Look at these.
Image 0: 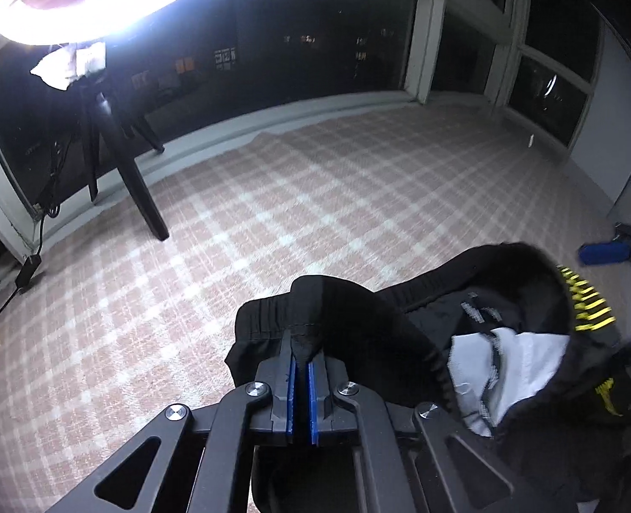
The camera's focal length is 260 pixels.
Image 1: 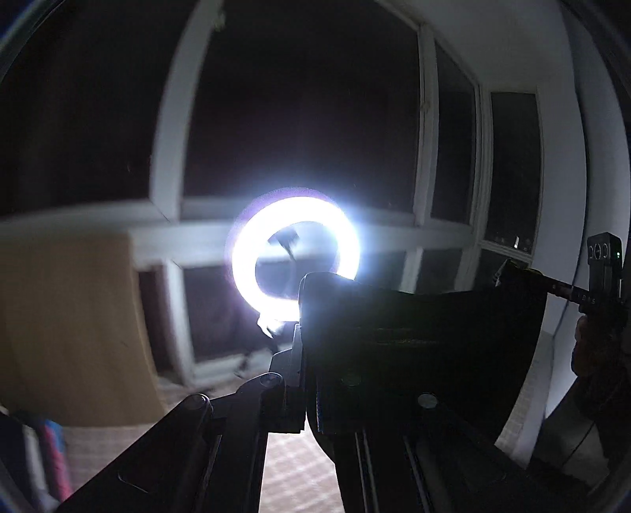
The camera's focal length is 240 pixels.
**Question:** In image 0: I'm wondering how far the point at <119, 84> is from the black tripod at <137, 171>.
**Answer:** Roughly 165 millimeters.

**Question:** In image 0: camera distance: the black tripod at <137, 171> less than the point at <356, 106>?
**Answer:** Yes.

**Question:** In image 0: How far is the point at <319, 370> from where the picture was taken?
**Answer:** Roughly 87 millimeters.

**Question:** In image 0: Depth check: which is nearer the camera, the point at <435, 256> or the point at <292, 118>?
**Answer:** The point at <435, 256>.

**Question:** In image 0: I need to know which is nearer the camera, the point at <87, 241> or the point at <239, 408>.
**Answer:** The point at <239, 408>.

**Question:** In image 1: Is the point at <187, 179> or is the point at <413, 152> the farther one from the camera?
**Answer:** The point at <413, 152>.

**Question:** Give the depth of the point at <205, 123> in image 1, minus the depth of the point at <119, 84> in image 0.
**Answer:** 203 millimeters.

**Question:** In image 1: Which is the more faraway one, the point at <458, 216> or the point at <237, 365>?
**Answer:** The point at <458, 216>.

